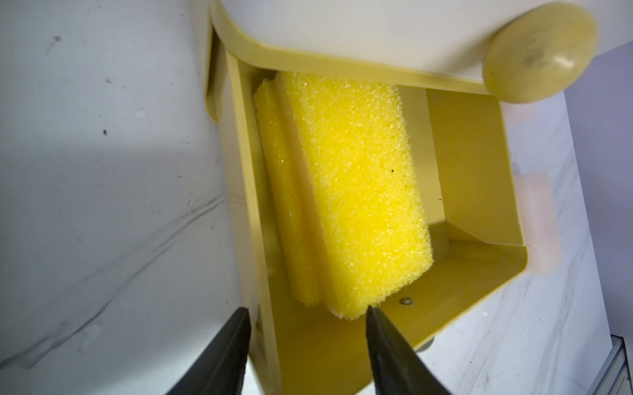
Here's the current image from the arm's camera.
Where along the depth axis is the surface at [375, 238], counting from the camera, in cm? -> 11.2
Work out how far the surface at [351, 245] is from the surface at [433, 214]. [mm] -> 139
